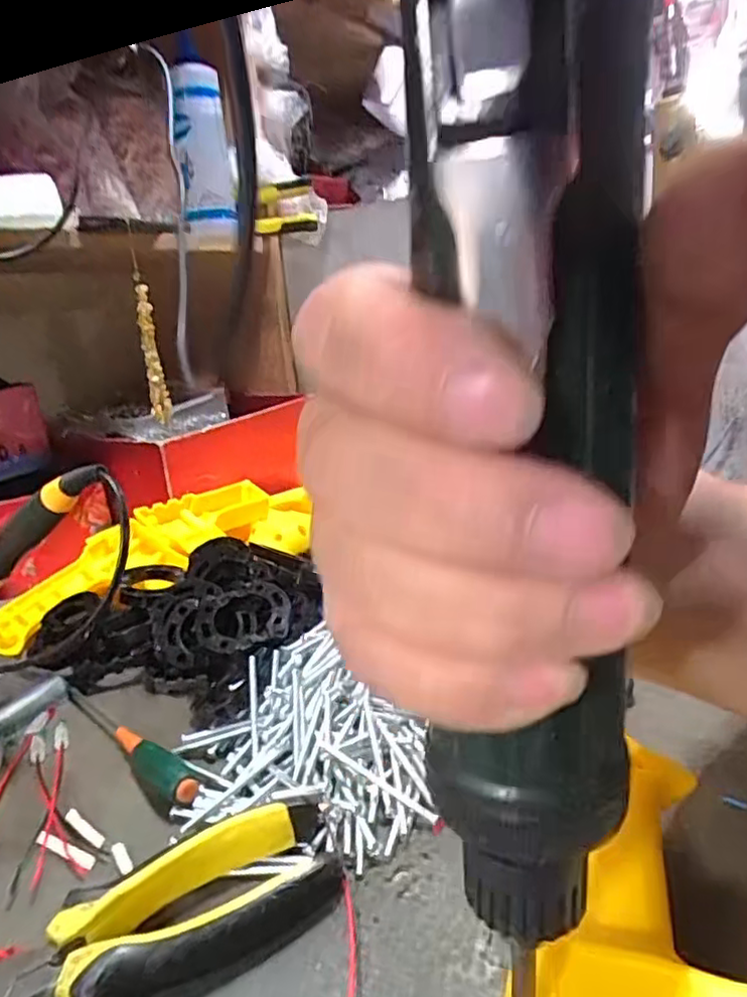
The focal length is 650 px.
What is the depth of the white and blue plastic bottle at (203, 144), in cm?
72.5
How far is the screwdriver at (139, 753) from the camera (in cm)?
35.3
